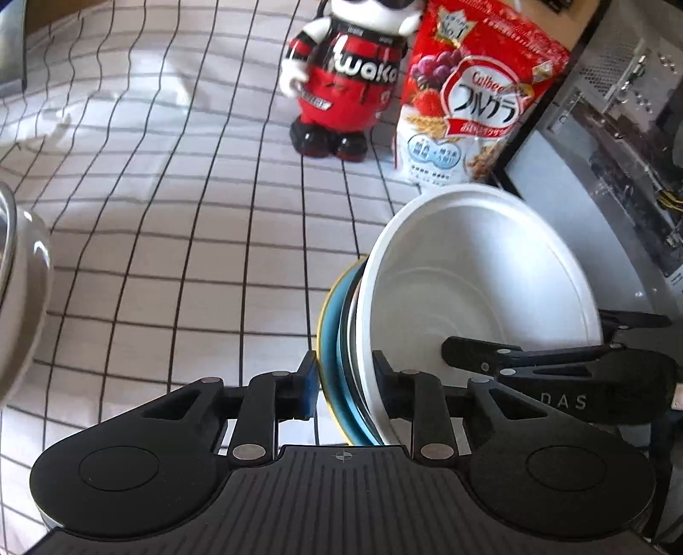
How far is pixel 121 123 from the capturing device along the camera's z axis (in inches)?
10.53

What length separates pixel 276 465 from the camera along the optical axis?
0.06 m

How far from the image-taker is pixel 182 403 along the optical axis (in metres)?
0.08

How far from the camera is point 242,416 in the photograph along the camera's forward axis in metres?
0.07

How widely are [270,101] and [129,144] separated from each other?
17.8 cm

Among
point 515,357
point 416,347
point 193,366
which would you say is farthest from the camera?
point 193,366

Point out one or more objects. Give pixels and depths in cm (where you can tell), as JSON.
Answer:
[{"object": "cereal bag", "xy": [470, 98], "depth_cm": 27.3}, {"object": "blue plate", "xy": [333, 325]}, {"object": "steel bowl", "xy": [17, 273]}, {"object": "white plate", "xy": [483, 273], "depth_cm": 16.6}]

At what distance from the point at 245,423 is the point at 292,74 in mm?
289

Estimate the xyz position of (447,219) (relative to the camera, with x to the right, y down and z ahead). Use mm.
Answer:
(51, -31, 148)

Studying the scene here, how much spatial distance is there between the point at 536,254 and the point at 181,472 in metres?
0.18

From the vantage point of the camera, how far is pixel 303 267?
257 mm

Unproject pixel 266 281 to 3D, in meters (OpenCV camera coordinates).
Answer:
(-0.058, 0.000, 0.239)

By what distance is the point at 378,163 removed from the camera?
378 mm

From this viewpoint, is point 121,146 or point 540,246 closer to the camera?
point 540,246

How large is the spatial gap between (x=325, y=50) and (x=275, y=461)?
1.026ft

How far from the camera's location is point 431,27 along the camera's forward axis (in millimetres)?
209

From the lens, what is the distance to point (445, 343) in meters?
0.16

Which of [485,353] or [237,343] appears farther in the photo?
[237,343]
